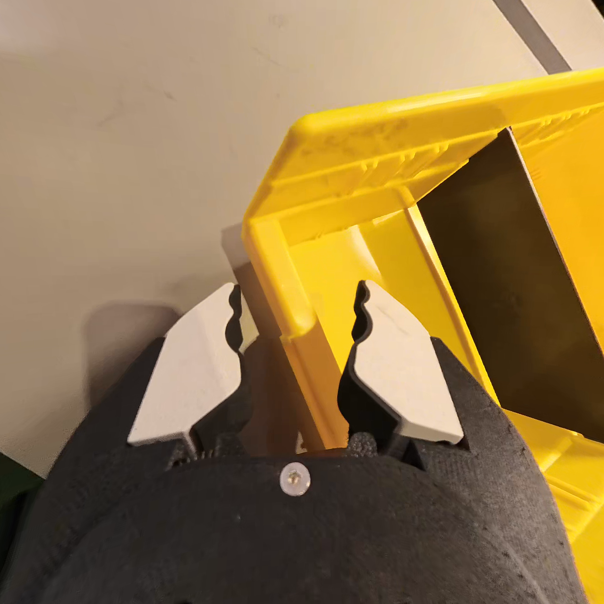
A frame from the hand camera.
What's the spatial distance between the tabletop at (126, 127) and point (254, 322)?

About 145 millimeters.

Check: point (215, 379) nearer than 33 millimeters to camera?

No

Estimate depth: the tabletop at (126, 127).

About 159 millimeters.

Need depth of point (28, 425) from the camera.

I'd say 129 millimeters.

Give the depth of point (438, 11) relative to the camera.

Estimated at 258 millimeters.

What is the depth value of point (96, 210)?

That's 149 millimeters.

